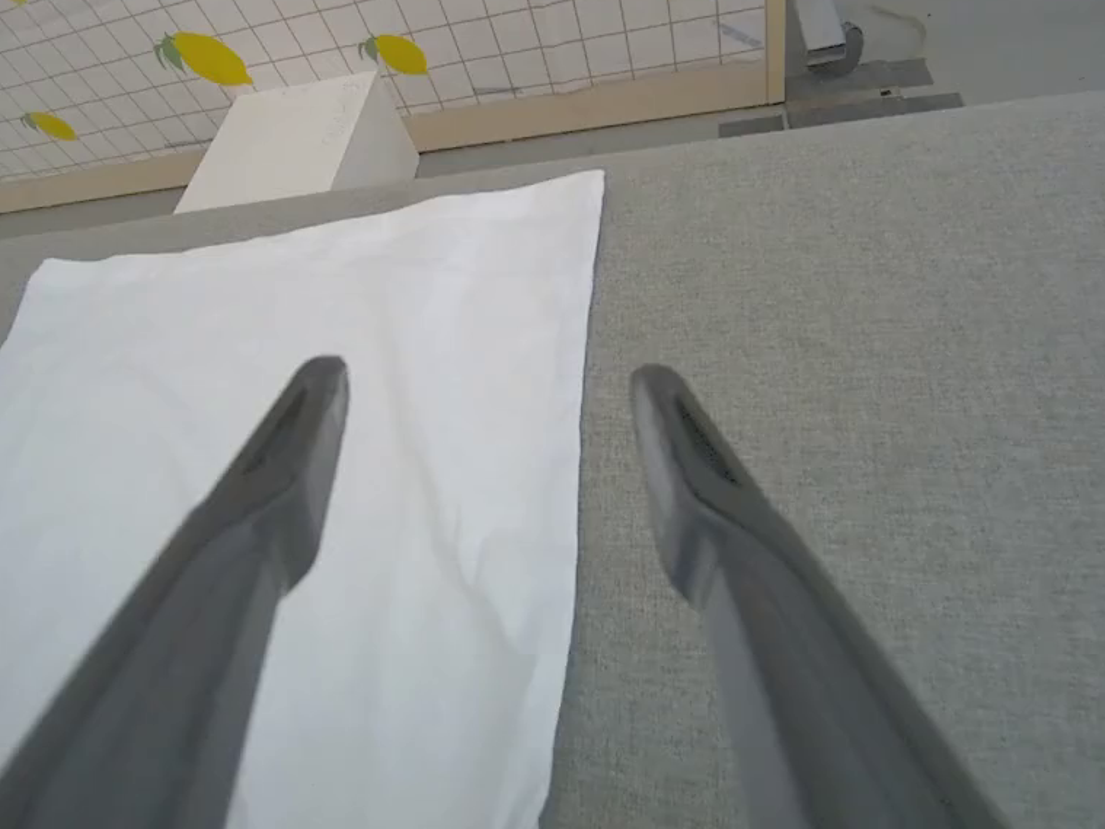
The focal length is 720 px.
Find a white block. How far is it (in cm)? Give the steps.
Location: (309, 139)
Edges: (205, 152), (402, 124)
Span in pixels = √((402 - 205)² + (152 - 124)²) = 199 px
Actual span ≈ 25.8 cm
Depth = focal length · actual span / span in pixels = 720 · 25.8 / 199 = 93.3 cm
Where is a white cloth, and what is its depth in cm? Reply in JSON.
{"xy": [438, 289], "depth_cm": 32.7}
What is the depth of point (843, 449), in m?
0.225
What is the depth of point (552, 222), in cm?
33.1
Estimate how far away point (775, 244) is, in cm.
28.9
